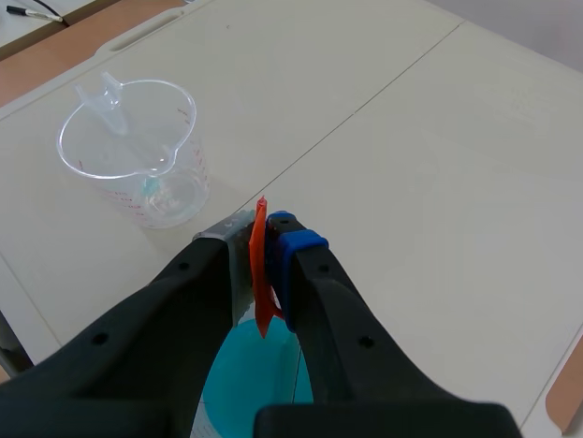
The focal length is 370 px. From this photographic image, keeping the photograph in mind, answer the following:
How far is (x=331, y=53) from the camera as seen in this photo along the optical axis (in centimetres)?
40.6

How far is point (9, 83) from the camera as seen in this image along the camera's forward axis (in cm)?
72.5

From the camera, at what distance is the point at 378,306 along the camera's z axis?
0.272 meters

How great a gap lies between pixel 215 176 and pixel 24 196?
17.2cm

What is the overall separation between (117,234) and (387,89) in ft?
0.966

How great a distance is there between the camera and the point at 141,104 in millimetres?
283

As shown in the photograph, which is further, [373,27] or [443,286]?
[373,27]

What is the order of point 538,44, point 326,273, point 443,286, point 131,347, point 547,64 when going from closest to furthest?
1. point 131,347
2. point 326,273
3. point 443,286
4. point 547,64
5. point 538,44

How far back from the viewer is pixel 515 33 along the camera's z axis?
0.515m

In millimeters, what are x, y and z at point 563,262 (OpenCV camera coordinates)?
(215, 34, 281)

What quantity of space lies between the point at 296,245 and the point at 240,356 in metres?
0.159

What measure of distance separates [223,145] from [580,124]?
34.6 centimetres

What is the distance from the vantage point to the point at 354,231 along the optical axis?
0.990 feet

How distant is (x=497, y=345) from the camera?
0.255 meters

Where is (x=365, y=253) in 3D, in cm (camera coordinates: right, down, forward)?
(5.9, 2.7, 29.3)

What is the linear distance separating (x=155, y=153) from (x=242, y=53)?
0.171 m

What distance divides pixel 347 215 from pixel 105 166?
19.8cm

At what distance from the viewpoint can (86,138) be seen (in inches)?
10.50

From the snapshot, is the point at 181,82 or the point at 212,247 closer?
the point at 212,247

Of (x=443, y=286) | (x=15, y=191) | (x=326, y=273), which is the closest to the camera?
(x=326, y=273)

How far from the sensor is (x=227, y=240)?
106 mm

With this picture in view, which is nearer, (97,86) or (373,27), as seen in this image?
(97,86)

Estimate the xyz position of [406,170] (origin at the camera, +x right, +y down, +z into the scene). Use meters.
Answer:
(0.104, -0.044, 0.328)
